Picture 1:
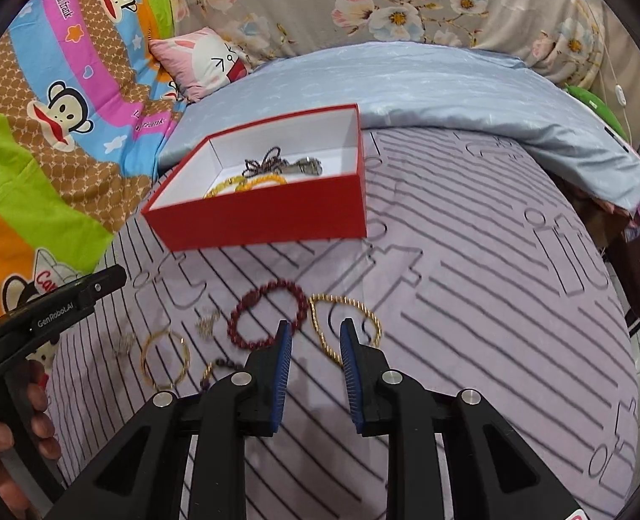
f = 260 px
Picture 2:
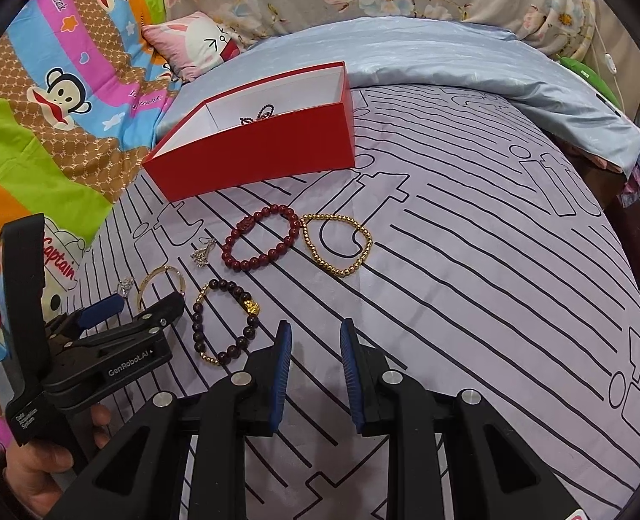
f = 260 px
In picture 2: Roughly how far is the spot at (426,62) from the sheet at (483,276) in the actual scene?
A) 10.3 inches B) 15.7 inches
B
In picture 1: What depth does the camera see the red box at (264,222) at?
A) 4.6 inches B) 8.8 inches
B
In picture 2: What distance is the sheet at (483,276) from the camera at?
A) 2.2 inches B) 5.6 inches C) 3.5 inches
B
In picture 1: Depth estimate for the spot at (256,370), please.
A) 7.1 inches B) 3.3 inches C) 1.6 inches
B
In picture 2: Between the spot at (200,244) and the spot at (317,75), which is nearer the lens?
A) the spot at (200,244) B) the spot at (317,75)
A
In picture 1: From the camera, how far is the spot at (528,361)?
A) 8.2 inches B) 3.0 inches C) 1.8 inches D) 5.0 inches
D
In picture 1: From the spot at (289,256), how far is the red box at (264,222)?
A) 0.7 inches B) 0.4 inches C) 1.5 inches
C
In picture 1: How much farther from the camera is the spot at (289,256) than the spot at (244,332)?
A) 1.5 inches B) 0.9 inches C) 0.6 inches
A
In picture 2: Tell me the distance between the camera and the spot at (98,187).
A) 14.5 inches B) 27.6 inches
A
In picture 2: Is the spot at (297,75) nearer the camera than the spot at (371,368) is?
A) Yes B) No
B
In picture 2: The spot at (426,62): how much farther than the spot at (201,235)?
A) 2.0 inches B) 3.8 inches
B
